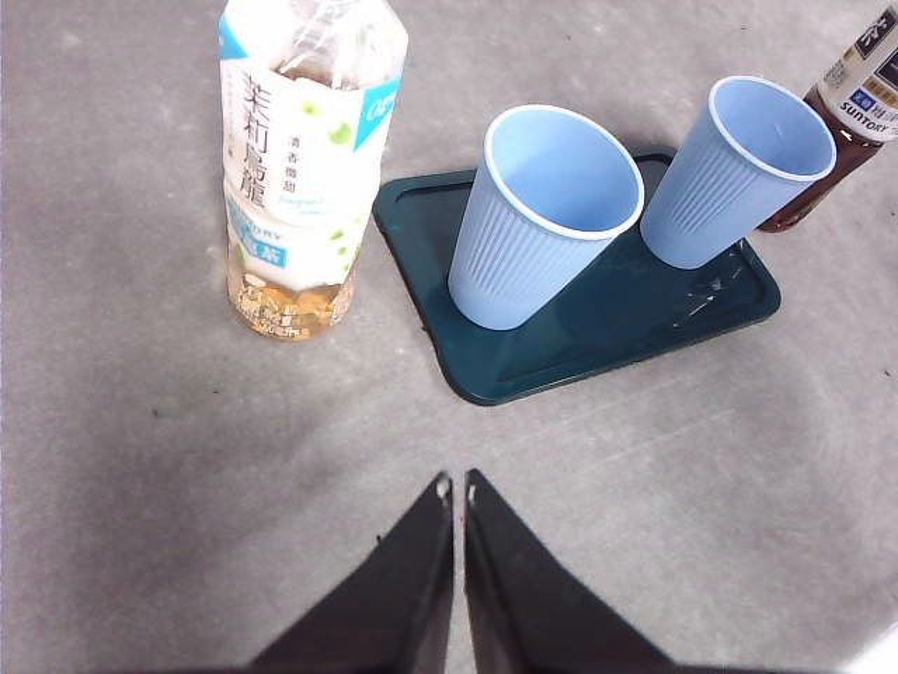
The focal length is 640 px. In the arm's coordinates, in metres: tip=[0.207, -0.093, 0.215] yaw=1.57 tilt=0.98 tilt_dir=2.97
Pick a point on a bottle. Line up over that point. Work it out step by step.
Bottle: pixel (856, 97)
Where the gripper would land: (356, 653)
Error right in the image ≈ 0.274 m
Error up in the image ≈ 0.304 m
Image right, in the arm's axes = (cos(yaw), sin(yaw)) = (cos(1.57), sin(1.57)) = (0.001, 1.000)
Image up, in the arm's axes = (-sin(yaw), cos(yaw)) = (-1.000, 0.001)
Move = error right × image right + error up × image up = 0.274 × (0.001, 1.000) + 0.304 × (-1.000, 0.001) = (-0.304, 0.274) m
New position = tip + move = (0.207, -0.093) + (-0.304, 0.274) = (-0.097, 0.181) m
Length of the move = √((-0.304)² + 0.274²) = 0.409 m
Lined up before the move (within 0.02 m)? 0.409 ≥ 0.02, so no
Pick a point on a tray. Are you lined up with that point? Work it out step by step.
Tray: pixel (632, 309)
Where the gripper would land: (356, 653)
Error right in the image ≈ 0.163 m
Error up in the image ≈ 0.208 m
Image right, in the arm's axes = (cos(yaw), sin(yaw)) = (cos(1.57), sin(1.57)) = (0.001, 1.000)
Image up, in the arm's axes = (-sin(yaw), cos(yaw)) = (-1.000, 0.001)
Move = error right × image right + error up × image up = 0.163 × (0.001, 1.000) + 0.208 × (-1.000, 0.001) = (-0.208, 0.163) m
New position = tip + move = (0.207, -0.093) + (-0.208, 0.163) = (-0.001, 0.070) m
Length of the move = √((-0.208)² + 0.163²) = 0.264 m
Lined up (within 0.02 m)? 0.264 ≥ 0.02, so no
